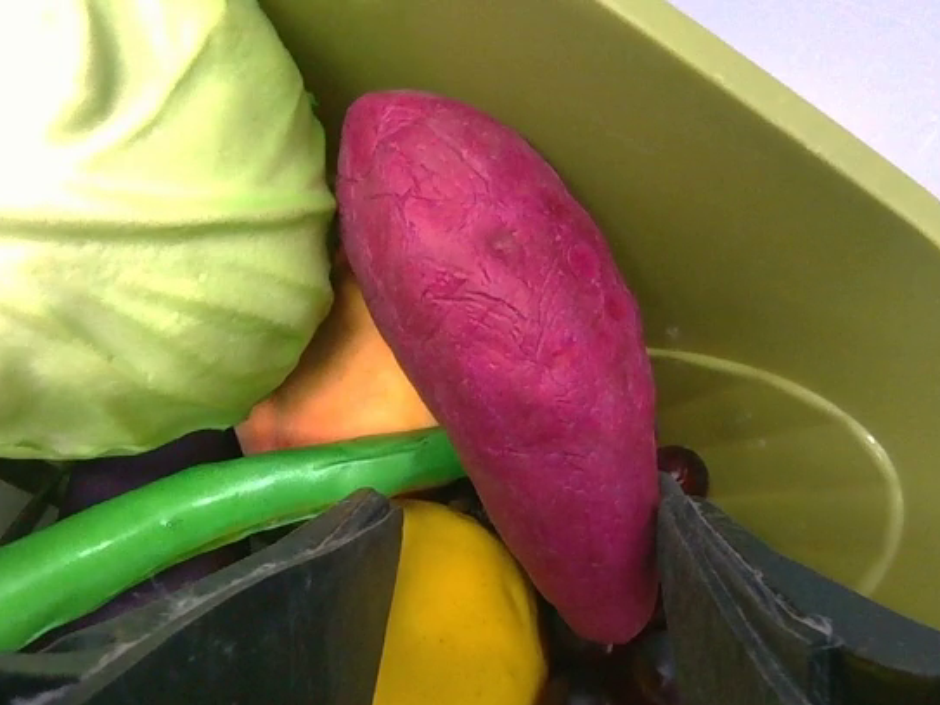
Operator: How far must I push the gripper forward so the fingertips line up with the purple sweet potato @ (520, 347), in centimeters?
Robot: Approx. 0.8 centimeters.
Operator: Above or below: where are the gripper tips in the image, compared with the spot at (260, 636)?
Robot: Above.
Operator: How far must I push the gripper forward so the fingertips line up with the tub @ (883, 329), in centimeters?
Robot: Approx. 2.1 centimeters.
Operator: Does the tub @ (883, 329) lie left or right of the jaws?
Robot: Right.
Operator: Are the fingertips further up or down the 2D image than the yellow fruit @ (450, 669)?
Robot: Up.
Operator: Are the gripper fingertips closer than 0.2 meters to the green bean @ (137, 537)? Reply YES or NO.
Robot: YES.
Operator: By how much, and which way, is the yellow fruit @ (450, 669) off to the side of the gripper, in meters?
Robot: Left by 0.015 meters.
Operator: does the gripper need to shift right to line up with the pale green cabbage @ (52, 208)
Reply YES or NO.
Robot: NO.
